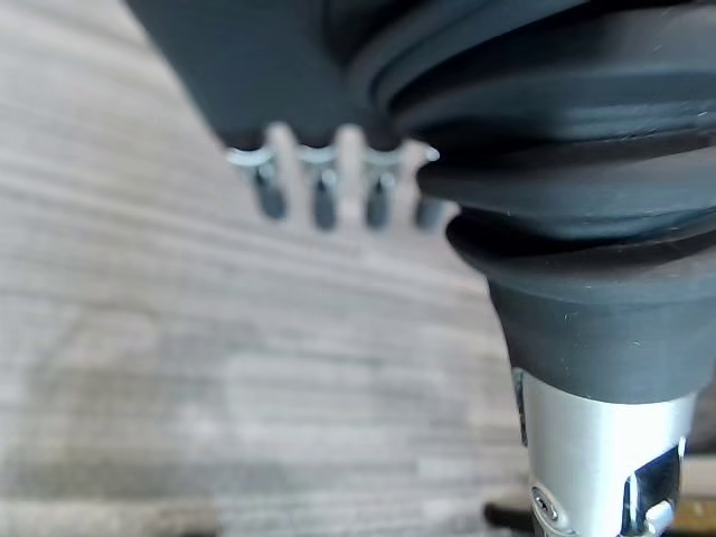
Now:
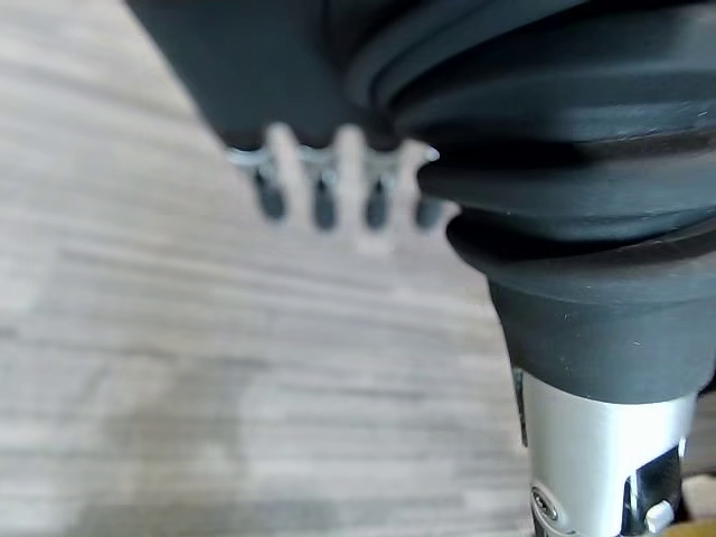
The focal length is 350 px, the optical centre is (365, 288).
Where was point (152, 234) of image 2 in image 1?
[97, 174]
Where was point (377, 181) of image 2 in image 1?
on the gripper
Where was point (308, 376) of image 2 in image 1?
[265, 337]
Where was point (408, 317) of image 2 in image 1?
[377, 283]
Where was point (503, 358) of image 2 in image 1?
[471, 331]
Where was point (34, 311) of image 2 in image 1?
out of view
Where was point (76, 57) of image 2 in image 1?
out of view
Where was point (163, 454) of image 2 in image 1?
[99, 410]
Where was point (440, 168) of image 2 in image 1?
on the gripper
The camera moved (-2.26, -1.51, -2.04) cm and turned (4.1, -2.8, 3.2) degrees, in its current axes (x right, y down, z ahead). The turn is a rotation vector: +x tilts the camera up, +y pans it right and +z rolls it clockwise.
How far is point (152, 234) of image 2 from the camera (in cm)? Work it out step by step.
Same point in image 1: (97, 174)
Lens distortion: small
Corrected for the turn = (97, 174) rotated by (-4.1, 2.8, -3.2) degrees = (123, 218)
Shift in x = 123 − 152 = -29 px
Pixels from centre = 123 − 365 = -242 px
Depth = (focal length × move right − pixels from centre × move ahead) ÷ shift = (350 × (-2.26) − (-242) × (-2.04)) ÷ (-29) = (-791 − 493.68) ÷ (-29) = -1284.68 ÷ (-29) = 44.3 cm
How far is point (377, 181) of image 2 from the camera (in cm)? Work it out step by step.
Same point in image 1: it moves with the camera, so can't triangulate
Depth ≈ 14.3 cm
